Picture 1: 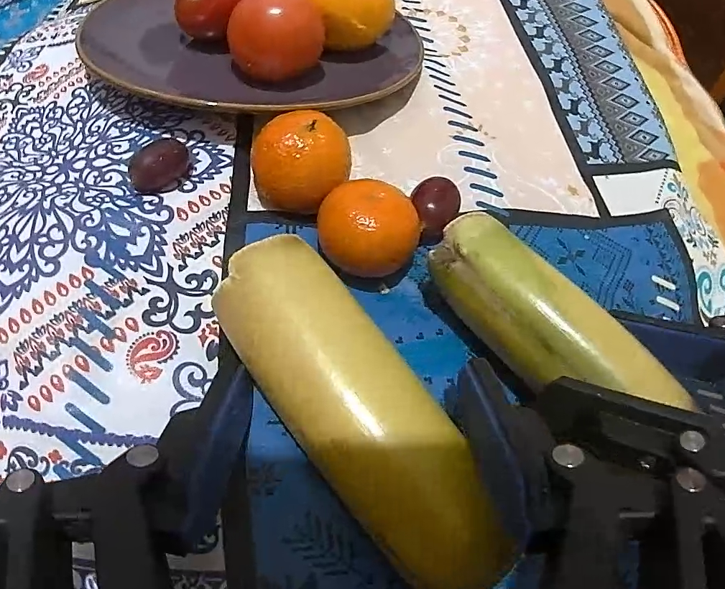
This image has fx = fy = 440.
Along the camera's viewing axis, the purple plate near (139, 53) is 18 centimeters out.
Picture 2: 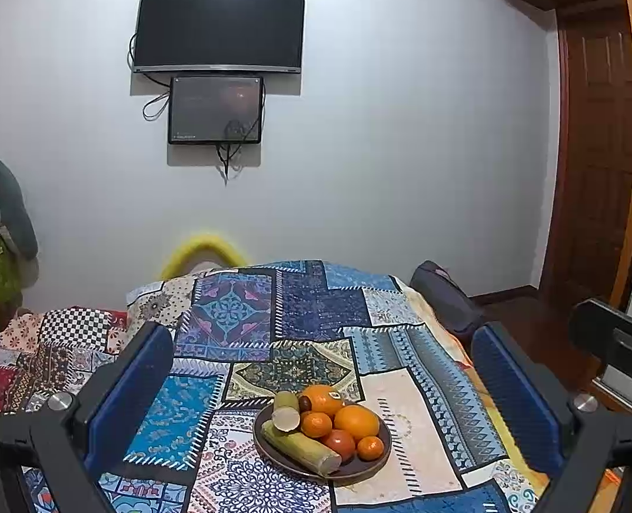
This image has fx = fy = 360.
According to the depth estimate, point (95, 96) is 124 centimeters from the camera.
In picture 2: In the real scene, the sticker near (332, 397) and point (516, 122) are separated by 204 centimeters, point to point.
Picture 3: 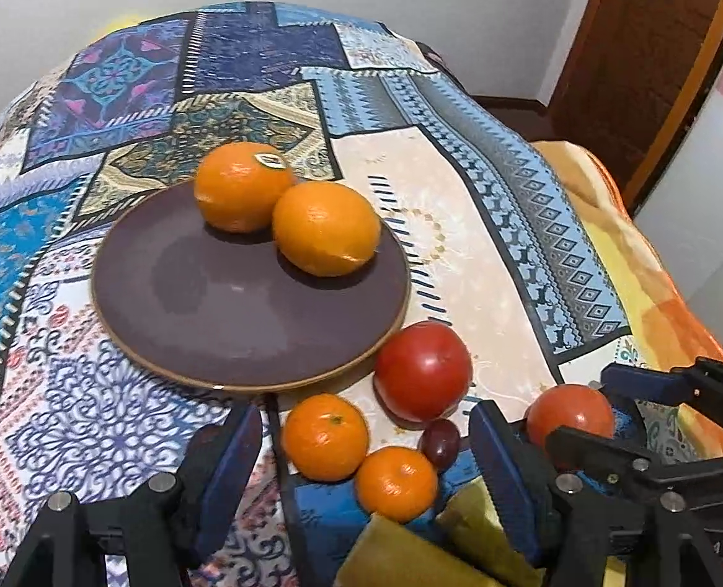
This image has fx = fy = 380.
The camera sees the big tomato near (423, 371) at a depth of 16 centimeters.
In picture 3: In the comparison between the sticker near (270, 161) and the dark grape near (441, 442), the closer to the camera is the dark grape.
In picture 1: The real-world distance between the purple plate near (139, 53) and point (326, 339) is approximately 18 centimeters.
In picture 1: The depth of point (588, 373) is 11 centimeters.
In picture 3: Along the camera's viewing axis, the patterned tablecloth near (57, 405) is 15 centimeters out.
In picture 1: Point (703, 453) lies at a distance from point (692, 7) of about 215 centimeters.
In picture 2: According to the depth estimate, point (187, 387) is 59 centimeters from the camera.
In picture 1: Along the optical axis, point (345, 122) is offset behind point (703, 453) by 12 centimeters.
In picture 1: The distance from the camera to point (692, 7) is 119 centimeters.
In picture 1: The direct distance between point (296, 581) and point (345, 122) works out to 18 centimeters.
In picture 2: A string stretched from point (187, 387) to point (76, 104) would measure 136 centimeters.
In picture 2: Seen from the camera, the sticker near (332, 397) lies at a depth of 51 centimeters.
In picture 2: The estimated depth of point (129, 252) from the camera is 149 centimeters.
